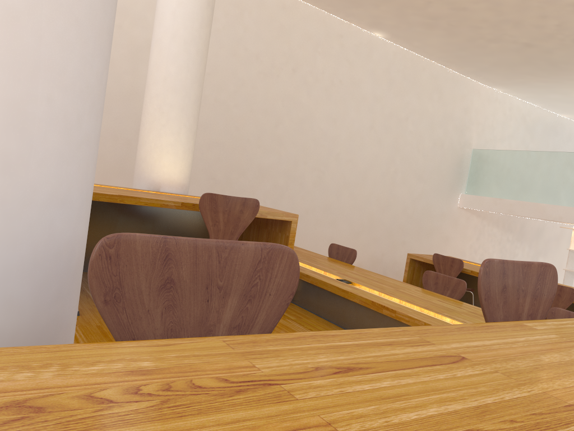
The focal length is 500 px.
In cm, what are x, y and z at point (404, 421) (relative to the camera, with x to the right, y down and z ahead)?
(11, 19, 47)

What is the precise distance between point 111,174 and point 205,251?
4.63 m

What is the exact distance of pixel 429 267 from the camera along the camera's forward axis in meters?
5.90

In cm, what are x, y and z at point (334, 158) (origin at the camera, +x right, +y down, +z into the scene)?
(64, -77, 674)

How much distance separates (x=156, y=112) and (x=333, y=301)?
6.16 feet

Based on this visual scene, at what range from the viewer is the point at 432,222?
26.3 ft

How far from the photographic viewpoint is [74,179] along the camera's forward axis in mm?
886

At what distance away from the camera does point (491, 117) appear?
8.49 meters

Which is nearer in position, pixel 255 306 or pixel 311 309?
pixel 255 306

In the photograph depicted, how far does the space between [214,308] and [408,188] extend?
704 cm

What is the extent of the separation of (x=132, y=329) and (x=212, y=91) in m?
5.14

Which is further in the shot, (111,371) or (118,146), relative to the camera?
(118,146)

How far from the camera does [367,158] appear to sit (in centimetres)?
707

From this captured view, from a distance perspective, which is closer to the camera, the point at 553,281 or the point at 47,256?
the point at 47,256

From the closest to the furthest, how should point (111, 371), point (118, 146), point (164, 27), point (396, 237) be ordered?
point (111, 371) < point (164, 27) < point (118, 146) < point (396, 237)

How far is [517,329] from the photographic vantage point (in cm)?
93

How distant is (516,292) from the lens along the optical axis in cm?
141

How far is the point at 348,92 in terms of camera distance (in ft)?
22.0

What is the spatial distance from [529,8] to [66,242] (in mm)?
5903

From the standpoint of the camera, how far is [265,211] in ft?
10.7

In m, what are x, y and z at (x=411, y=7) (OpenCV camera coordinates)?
(1.46, -2.44, 5.83)

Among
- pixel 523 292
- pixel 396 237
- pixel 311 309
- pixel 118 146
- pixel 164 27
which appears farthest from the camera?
pixel 396 237

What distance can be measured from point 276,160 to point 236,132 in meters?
0.66
